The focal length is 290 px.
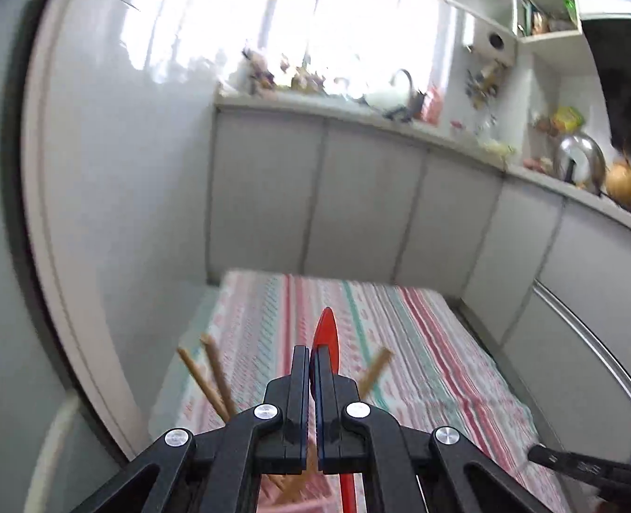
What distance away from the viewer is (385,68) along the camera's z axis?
142.8 centimetres

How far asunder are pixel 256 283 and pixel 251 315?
12.7 cm

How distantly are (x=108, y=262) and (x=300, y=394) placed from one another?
1.639 ft

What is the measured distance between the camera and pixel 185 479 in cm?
5.1

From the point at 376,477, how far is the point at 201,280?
1141 mm

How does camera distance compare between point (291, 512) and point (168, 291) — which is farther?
point (168, 291)

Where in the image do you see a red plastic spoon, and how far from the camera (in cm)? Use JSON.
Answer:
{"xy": [327, 334], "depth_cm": 12.6}

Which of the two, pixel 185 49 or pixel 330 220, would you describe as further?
pixel 330 220

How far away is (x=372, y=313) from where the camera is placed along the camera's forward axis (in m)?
0.646

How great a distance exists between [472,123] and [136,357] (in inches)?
76.34

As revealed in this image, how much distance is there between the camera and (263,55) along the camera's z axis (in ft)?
4.143

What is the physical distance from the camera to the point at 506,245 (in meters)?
1.022

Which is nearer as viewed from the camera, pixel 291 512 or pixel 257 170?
pixel 291 512

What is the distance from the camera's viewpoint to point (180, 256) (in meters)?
0.821

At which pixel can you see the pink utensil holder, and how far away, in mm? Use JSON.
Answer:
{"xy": [287, 510], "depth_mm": 166}

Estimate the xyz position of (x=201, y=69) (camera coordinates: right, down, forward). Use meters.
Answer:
(-0.327, -0.555, 0.667)

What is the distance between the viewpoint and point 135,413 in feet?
0.974

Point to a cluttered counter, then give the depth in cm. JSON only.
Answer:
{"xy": [522, 172], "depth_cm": 91.2}

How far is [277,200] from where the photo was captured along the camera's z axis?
1.062m

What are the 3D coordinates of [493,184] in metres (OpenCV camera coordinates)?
(0.786, -0.336, 1.071)
